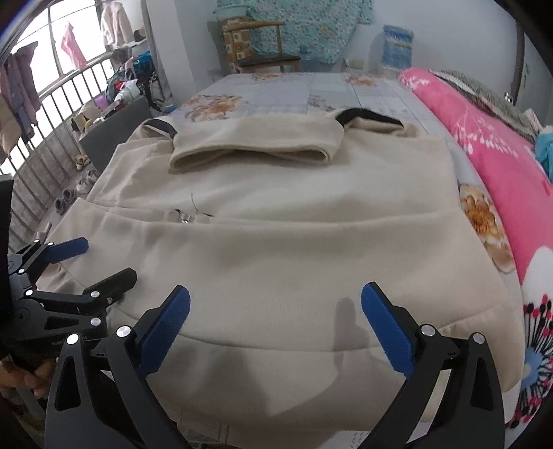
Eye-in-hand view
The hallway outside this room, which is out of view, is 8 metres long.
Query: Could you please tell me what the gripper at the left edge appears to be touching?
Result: Cream-coloured fabric
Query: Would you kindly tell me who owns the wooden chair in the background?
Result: I'm sorry, but I can't tell from the photo who owns the chair.
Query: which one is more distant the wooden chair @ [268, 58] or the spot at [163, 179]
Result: The wooden chair @ [268, 58].
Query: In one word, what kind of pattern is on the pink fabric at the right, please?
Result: Floral
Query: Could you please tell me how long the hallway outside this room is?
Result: The hallway is 8 metres long.
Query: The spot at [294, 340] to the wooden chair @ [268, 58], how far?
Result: Approximately 156.7 cm.
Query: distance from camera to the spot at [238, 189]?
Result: Approximately 18.3 cm.
